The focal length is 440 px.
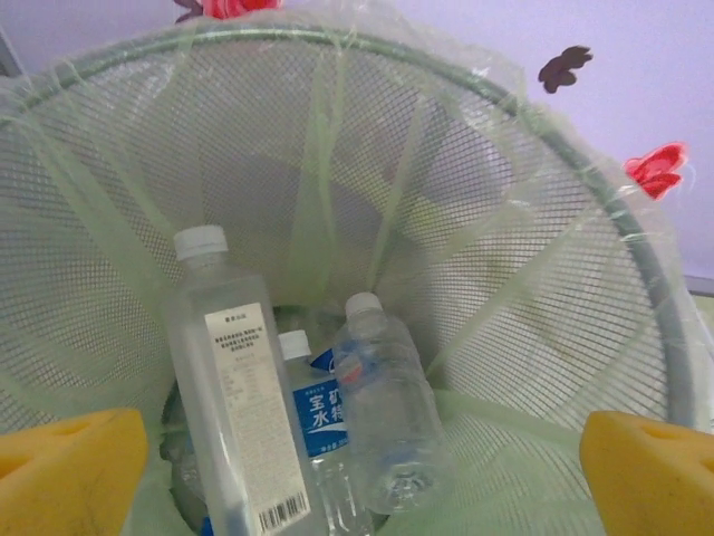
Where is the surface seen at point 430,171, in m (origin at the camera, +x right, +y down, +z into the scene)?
(0.042, -0.055, 0.252)

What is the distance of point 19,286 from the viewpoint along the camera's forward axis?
0.171 metres

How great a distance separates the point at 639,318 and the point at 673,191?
37.8 centimetres

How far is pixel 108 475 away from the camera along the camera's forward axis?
8.2 centimetres

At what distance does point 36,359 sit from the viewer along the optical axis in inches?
7.24

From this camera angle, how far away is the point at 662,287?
0.538ft

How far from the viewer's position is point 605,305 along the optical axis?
0.176 m

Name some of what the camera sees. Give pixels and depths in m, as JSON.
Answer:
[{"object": "bin", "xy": [502, 257], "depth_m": 0.230}]

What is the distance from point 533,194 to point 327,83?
0.118 metres

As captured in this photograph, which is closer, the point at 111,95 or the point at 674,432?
the point at 674,432

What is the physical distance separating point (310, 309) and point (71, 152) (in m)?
0.258

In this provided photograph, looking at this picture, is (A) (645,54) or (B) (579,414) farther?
(A) (645,54)

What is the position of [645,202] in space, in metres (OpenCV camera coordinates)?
(0.118, -0.027, 0.178)

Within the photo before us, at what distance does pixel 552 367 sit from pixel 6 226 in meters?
0.235

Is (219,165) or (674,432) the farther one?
(219,165)

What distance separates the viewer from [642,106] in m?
0.372

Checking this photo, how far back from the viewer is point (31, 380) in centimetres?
18.1

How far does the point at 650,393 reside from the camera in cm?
14.8
